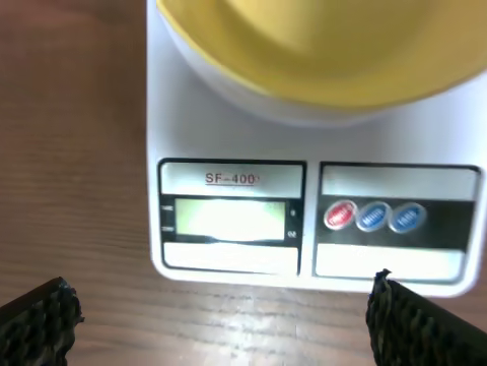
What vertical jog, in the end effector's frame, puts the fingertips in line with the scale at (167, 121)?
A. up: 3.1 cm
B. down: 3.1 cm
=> A. up: 3.1 cm
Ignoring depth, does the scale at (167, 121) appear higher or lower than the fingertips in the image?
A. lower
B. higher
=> B. higher
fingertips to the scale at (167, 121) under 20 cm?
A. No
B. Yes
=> B. Yes
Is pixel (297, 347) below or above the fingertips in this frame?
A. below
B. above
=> A. below
